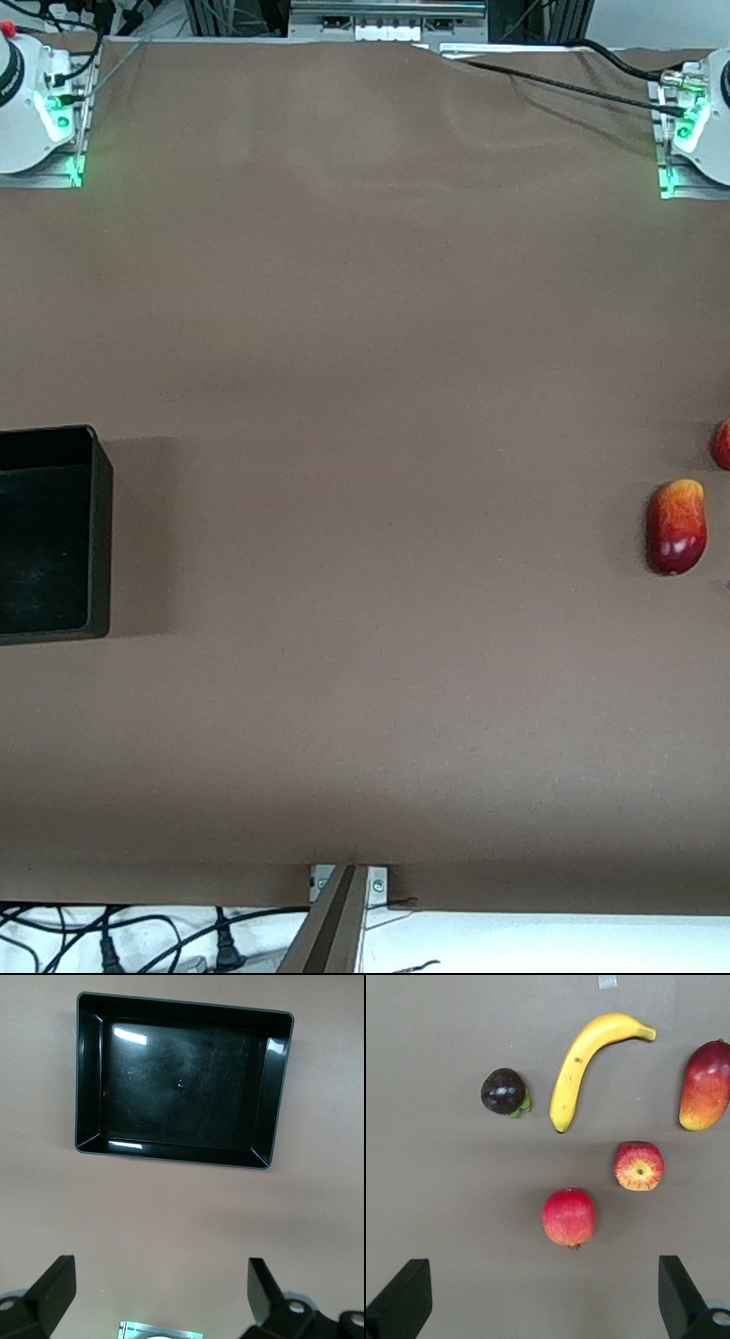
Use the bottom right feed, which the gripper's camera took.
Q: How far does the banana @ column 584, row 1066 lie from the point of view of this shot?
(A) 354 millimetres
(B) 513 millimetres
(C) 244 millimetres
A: B
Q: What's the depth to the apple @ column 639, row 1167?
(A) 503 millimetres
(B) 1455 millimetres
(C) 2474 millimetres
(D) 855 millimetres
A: A
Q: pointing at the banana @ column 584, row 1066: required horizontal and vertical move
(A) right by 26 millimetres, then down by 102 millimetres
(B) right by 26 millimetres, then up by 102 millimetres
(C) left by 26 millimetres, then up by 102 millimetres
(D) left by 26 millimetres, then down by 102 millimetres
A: B
